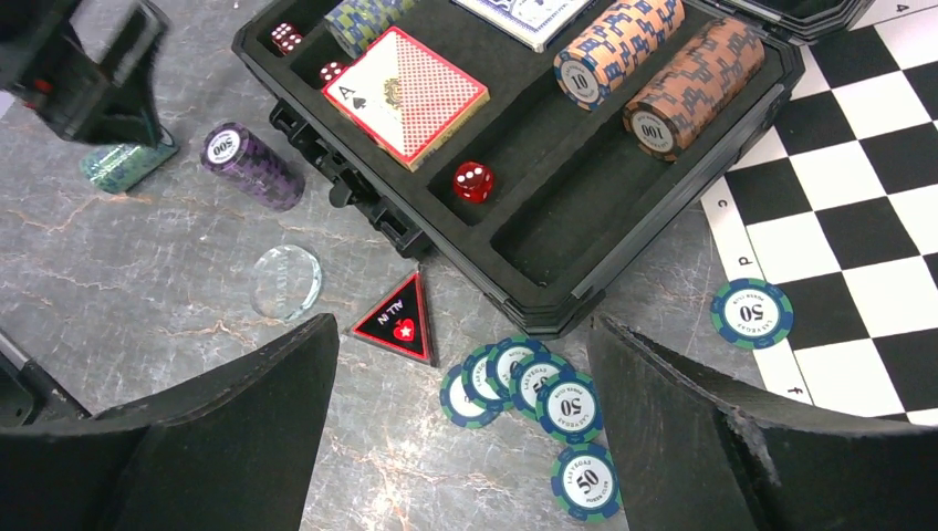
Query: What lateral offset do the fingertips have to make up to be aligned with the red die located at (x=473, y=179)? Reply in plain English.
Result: Roughly 0.6 centimeters to the right.
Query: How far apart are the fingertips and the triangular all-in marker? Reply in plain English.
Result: That's about 17.3 centimeters.
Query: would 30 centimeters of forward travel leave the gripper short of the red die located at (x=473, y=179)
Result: no
